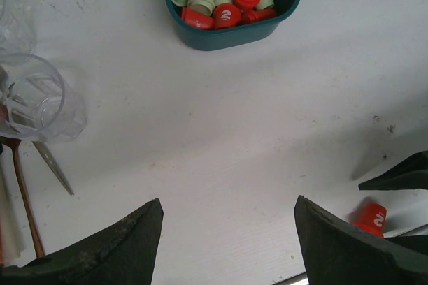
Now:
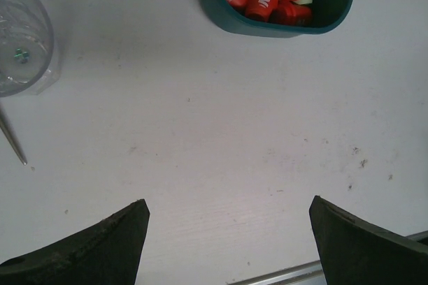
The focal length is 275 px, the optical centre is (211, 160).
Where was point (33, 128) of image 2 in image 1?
[75, 167]
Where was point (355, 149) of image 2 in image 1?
[375, 117]
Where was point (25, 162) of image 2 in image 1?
[72, 194]
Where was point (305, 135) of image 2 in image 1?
[312, 116]
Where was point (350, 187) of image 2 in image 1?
[384, 157]
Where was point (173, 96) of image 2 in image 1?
[176, 115]
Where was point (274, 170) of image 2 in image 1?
[290, 157]
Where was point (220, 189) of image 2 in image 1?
[240, 186]
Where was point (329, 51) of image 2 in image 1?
[310, 37]
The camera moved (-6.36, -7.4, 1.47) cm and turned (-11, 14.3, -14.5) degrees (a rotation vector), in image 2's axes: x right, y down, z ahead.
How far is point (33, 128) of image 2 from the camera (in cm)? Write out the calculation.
In image 1: (75, 167)
Lens distortion: small
Without the rotation = (75, 167) rotated by (11, -14.3, 14.5) degrees = (-19, 58)
Shift in y = 58 − 128 = -70 px
Pixels from centre = 58 − 160 = -102 px
Depth = (focal length × move down − pixels from centre × move ahead) / shift = (275 × (-7.4) − (-102) × 1.47) / (-70) = (-2035 − (-149.94)) / (-70) = -1885.06 / (-70) = 26.9 cm
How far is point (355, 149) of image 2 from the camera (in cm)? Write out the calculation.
In image 1: (375, 117)
Lens distortion: small
Without the rotation = (375, 117) rotated by (11, -14.3, 14.5) degrees = (308, 101)
Shift in y = 101 − 149 = -48 px
Pixels from centre = 101 − 160 = -59 px
Depth = (focal length × move down − pixels from centre × move ahead) / shift = (275 × (-7.4) − (-59) × 1.47) / (-48) = (-2035 − (-86.73)) / (-48) = -1948.27 / (-48) = 40.6 cm
